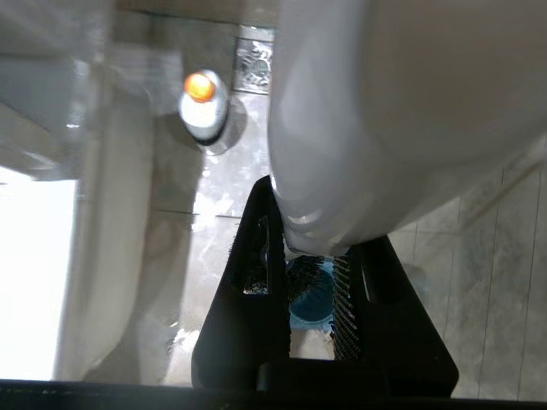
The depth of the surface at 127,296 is 65.9 cm.
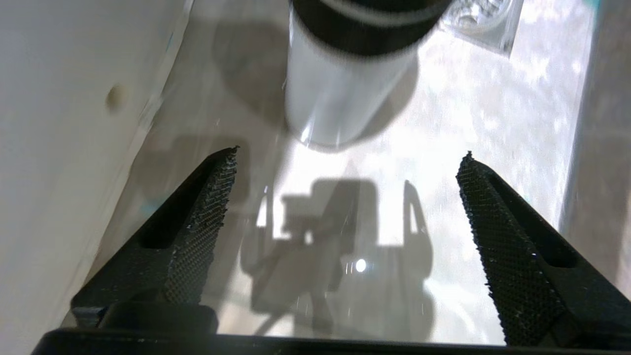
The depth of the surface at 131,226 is 20.8 cm.
